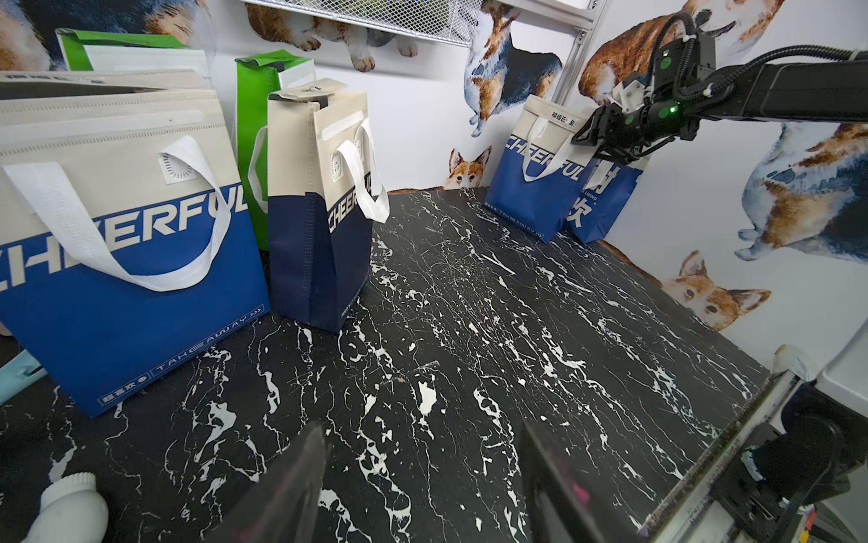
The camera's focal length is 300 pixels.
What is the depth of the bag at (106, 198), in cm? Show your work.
Real span ≈ 26.3 cm
Endpoints: (78, 85), (152, 380)
Span in pixels = √((152 - 78)² + (380 - 85)²) = 304 px
Depth = focal length × real span / span in pixels = 300 × 26.3 / 304 = 26.0 cm
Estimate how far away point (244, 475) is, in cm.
29.3
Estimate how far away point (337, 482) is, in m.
0.31
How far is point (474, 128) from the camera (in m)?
0.81
